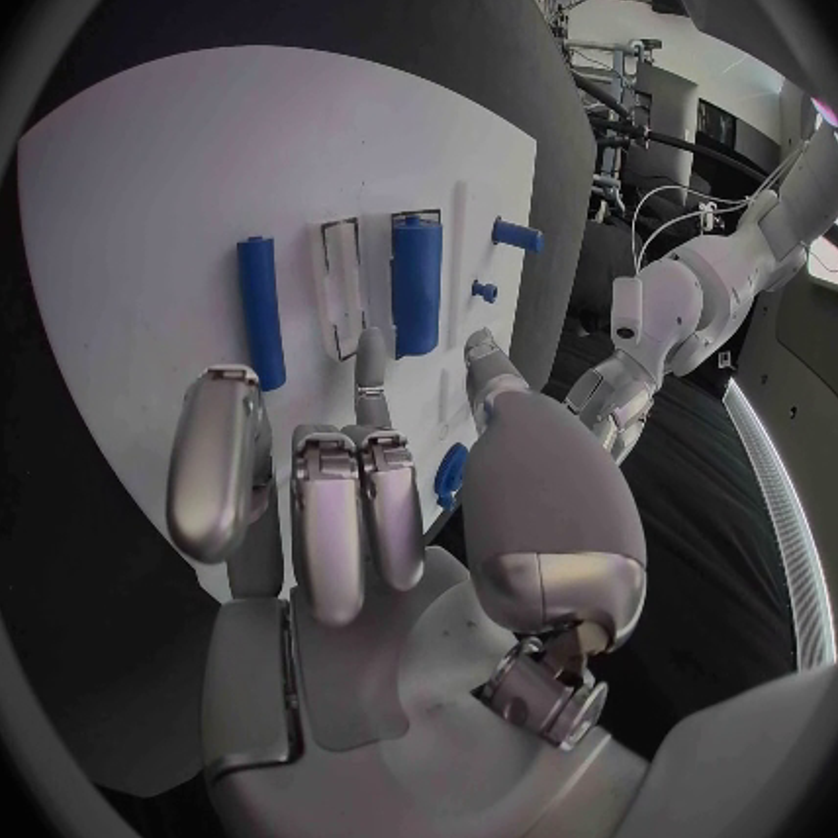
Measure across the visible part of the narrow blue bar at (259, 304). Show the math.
Actual size: about 5.0 cm
Edges: (253, 237), (268, 391)
Apparent size = sqrt((268 - 253)^2 + (391 - 237)^2) = 155 px
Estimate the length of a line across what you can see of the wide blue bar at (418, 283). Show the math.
Actual size: about 2.5 cm
Edges: (392, 283), (439, 283)
Apparent size = 439 - 392 = 47 px
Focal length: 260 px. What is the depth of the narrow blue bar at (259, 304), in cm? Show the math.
Distance = focal length * actual size / apparent size = 260 * 5.0 / 155 = 8.4 cm
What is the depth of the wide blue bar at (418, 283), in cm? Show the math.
Distance = focal length * actual size / apparent size = 260 * 2.5 / 47 = 13.8 cm
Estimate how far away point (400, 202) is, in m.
0.135
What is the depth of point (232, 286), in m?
0.085
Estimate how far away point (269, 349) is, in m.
0.095
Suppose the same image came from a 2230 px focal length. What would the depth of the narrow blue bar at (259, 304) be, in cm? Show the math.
Distance = focal length * actual size / apparent size = 2230 * 5.0 / 155 = 71.9 cm
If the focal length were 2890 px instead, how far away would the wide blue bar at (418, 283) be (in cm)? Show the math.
Distance = focal length * actual size / apparent size = 2890 * 2.5 / 47 = 153.7 cm
